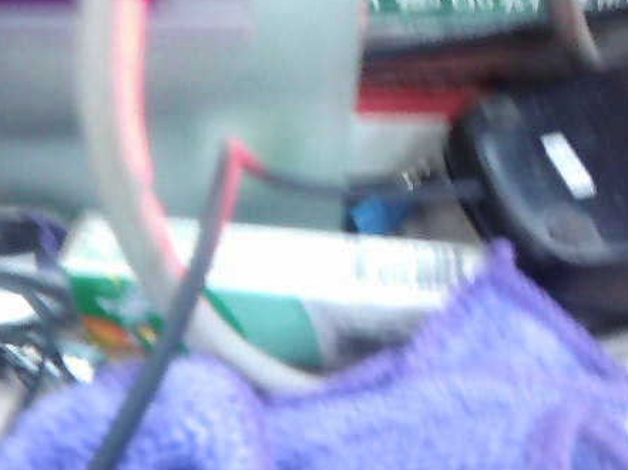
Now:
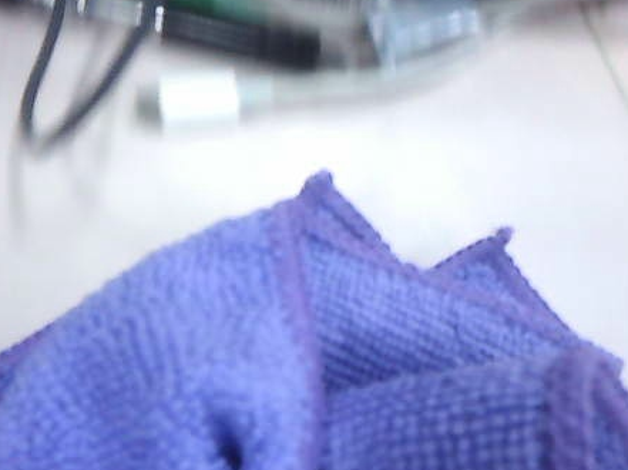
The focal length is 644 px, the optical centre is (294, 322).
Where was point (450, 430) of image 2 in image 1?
moved
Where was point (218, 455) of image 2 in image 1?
moved
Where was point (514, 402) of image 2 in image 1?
moved
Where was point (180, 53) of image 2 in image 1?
hidden
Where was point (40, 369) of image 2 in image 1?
moved
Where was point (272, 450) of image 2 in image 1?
moved
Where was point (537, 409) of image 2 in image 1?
moved
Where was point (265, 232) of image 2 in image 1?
moved
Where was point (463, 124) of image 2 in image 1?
out of view
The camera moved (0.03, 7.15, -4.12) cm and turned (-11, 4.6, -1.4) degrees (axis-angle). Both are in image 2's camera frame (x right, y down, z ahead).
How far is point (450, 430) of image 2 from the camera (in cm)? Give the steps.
Match in image 1: it moved, so can't triangulate
Depth ≈ 7.1 cm
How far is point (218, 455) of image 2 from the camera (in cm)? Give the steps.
Match in image 1: it moved, so can't triangulate
Depth ≈ 6.8 cm
